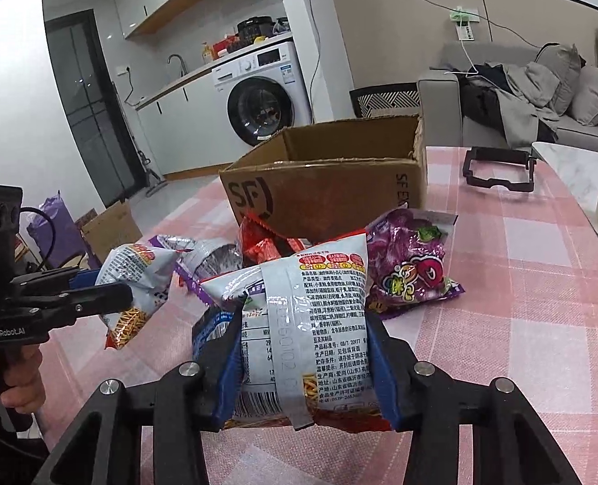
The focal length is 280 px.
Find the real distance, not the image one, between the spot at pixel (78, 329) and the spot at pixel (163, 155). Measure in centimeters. 281.7 centimeters
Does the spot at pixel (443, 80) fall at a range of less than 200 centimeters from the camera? Yep
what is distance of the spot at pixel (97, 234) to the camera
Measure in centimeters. 136.2 centimeters
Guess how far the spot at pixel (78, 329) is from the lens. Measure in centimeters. 29.6 centimeters
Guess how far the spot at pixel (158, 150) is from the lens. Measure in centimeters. 265.7 centimeters
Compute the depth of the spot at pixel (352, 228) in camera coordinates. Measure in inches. 10.5 inches
